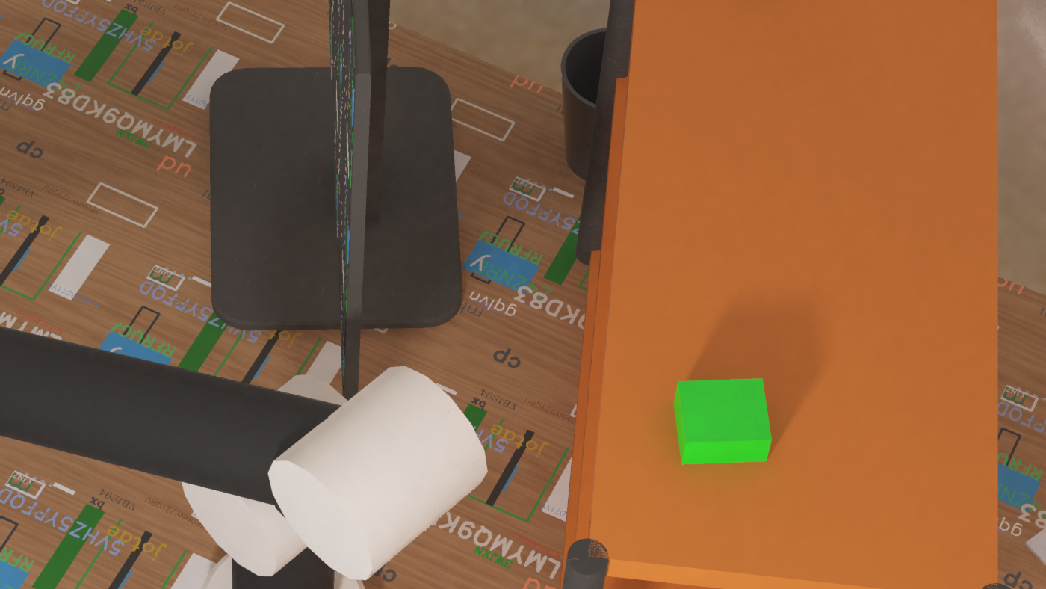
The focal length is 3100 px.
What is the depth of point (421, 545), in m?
2.001
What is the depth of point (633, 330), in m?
1.627
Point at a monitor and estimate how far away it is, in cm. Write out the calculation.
Position in the image: (296, 192)
Endpoints: (210, 201), (456, 199)
Size in pixels = √((456 - 210)² + (201 - 199)²) = 246 px
Physical size ≈ 17.0 cm
Depth = focal length × physical size / size in pixels = 3100 × 17.0 / 246 = 214.2 cm
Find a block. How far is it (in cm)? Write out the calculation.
Position in the image: (722, 421)
Endpoints: (676, 423), (768, 419)
Size in pixels = √((768 - 676)² + (423 - 419)²) = 92 px
Physical size ≈ 4.7 cm
Depth = focal length × physical size / size in pixels = 3100 × 4.7 / 92 = 158.4 cm
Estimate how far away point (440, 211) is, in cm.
214.0
